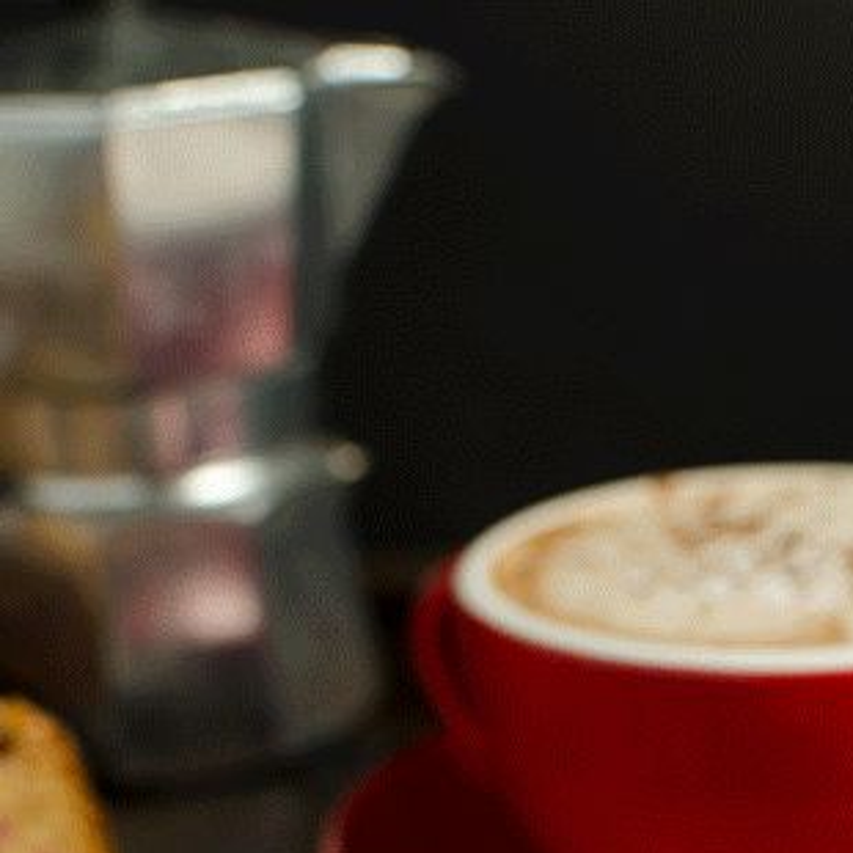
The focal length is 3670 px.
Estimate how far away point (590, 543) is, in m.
0.619
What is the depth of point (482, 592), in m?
0.600
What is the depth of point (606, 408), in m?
0.803
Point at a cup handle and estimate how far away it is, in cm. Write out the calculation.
Location: (447, 675)
Edge pixels: (427, 584), (477, 782)
Size in the image = √((477 − 427)² + (782 − 584)²) = 204 px
Real size ≈ 3.5 cm
Distance from the camera = focal length × real size ÷ size in the image = 3670 × 3.5 ÷ 204 = 63.0 cm
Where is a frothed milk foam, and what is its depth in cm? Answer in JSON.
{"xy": [771, 562], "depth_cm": 60.2}
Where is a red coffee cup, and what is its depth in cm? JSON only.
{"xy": [766, 755], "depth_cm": 57.7}
